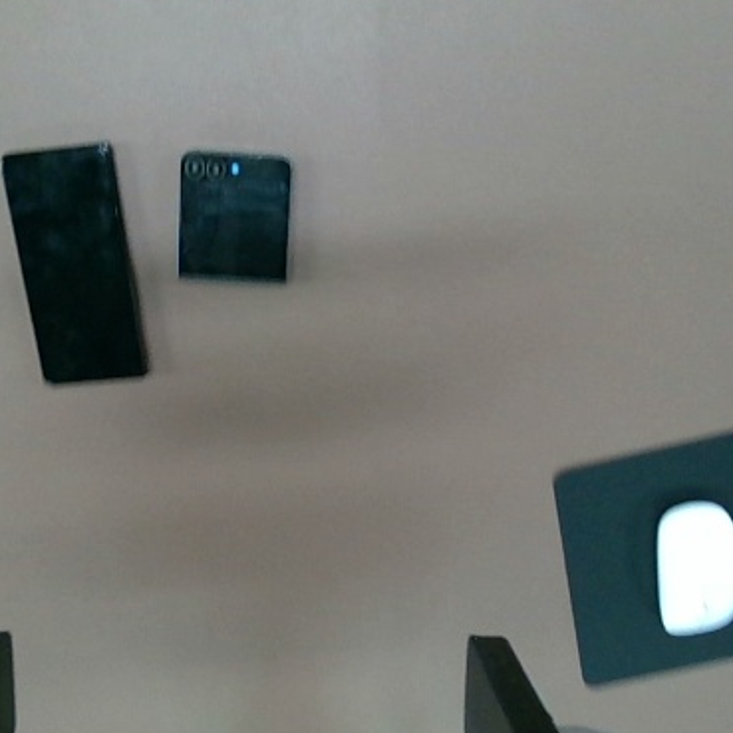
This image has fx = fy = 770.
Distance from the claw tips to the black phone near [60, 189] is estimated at 39.3 centimetres.
